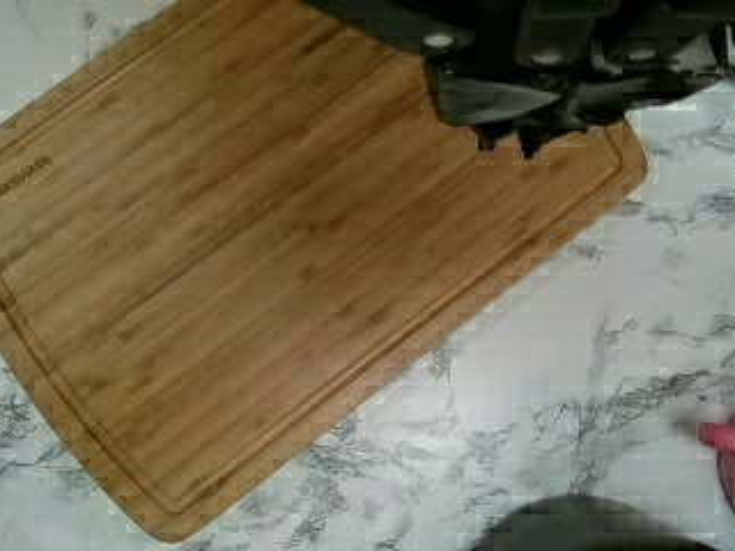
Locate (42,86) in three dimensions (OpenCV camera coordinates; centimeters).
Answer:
(-22.7, -13.3, 50.2)

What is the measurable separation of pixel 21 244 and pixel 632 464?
16.44 inches

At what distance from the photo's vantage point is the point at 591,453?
1.461 feet

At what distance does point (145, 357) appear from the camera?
45.5cm

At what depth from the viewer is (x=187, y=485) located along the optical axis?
44.3 cm

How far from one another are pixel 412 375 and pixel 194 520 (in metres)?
0.161

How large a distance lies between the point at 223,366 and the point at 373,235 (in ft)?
0.416

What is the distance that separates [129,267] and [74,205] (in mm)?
57

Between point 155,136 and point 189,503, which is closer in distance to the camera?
point 189,503

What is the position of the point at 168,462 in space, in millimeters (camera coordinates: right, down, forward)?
(-123, 116, 445)

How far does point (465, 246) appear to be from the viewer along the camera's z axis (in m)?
0.459

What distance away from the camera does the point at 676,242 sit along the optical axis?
469mm

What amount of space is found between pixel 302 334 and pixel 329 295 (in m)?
0.030

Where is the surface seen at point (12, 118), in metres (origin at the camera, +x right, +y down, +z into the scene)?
(-0.241, -0.107, 0.489)

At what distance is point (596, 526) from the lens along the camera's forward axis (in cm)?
43.7

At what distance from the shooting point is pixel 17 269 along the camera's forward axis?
1.537ft

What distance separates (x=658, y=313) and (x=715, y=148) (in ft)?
0.406

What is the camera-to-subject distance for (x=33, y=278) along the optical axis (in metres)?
0.467

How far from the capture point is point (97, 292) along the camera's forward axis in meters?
0.463

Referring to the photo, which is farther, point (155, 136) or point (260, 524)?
point (155, 136)
